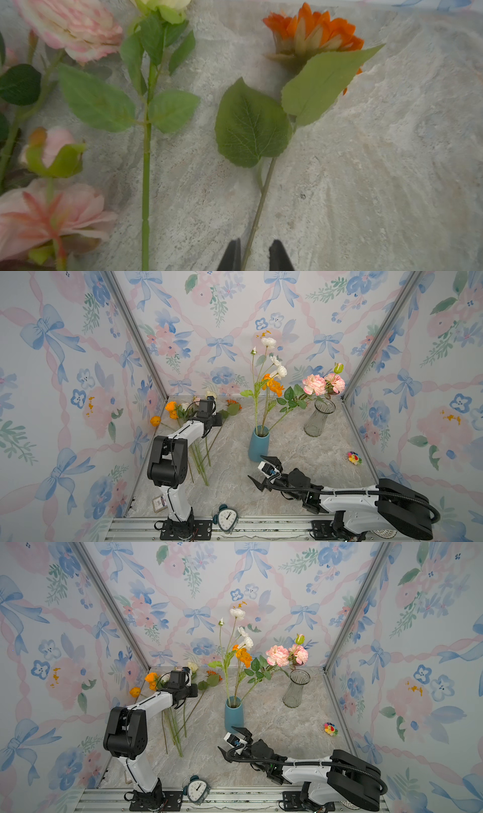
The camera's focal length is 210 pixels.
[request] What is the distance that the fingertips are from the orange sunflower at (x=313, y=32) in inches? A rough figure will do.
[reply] 6 inches.
